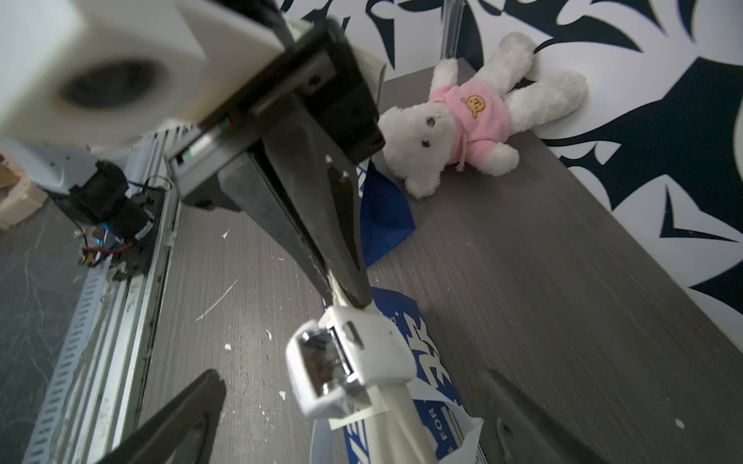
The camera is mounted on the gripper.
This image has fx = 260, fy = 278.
Along where the gripper points, the separation between its tips and the plush toy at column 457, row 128 is 38.3 centimeters.
Measured left/right from the fingertips, the plush toy sits 15.7 centimeters to the right.
Looking through the wrist camera, the vertical separation between the gripper's forward line and the plush toy is 4.4 centimeters up.
